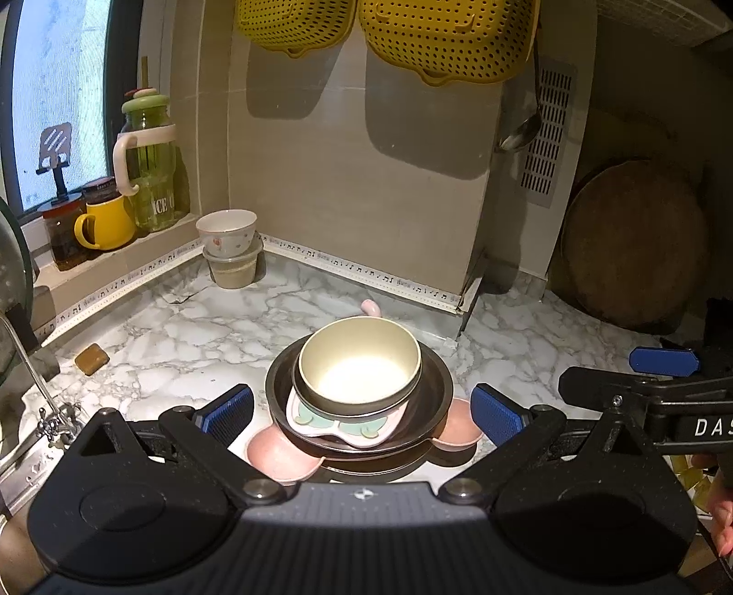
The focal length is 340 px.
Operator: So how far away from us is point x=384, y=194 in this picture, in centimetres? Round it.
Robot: ~50 centimetres.
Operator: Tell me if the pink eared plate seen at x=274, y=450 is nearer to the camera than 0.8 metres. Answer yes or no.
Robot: Yes.
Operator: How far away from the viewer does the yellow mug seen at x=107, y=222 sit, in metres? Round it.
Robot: ~0.43 metres.
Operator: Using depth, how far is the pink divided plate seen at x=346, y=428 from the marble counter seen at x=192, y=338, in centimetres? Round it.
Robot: ~33 centimetres.
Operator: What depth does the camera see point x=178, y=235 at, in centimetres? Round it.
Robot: ~56 centimetres.
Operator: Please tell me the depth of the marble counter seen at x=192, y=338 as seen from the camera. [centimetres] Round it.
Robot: ~49 centimetres.
